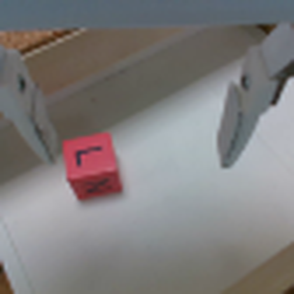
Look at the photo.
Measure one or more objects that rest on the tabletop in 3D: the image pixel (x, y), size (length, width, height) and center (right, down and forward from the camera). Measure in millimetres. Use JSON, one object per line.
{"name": "red cube", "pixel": [92, 169], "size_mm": [37, 34, 34], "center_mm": [-39, 15, 277]}

